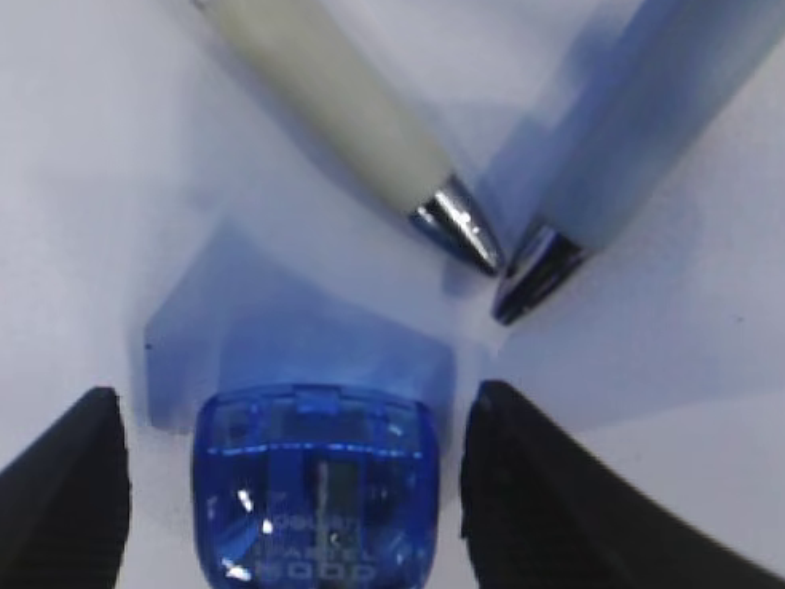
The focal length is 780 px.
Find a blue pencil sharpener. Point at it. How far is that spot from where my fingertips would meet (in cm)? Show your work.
Where the fingertips would meet: pixel (289, 406), depth: about 12.1 cm
Blue pencil sharpener: pixel (316, 505), depth: about 11.4 cm
Forward = object depth - fingertip depth = 11.4 - 12.1 = -0.7 cm
Right of the fingertips: about 0.4 cm
Down from the fingertips: about 1.3 cm
Total distance = sqrt(forward^2 + right^2 + down^2) = sqrt((-0.7)^2 + 0.4^2 + 1.3^2) = 1.5 cm
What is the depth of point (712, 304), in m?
0.12
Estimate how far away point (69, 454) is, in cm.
9.4
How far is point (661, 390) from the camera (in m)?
0.12
